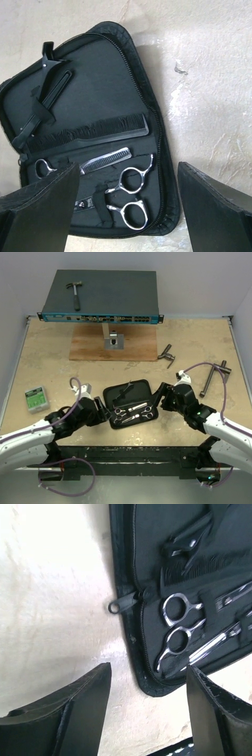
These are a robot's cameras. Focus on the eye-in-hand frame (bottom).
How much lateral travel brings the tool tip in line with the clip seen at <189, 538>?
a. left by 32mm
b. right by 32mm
b

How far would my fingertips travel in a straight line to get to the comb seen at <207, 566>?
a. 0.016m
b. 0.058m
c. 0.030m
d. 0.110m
d

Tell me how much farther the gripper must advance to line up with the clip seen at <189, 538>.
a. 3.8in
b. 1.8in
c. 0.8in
a

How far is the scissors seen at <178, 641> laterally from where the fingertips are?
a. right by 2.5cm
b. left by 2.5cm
a

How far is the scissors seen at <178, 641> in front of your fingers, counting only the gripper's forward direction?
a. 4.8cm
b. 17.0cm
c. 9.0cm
a

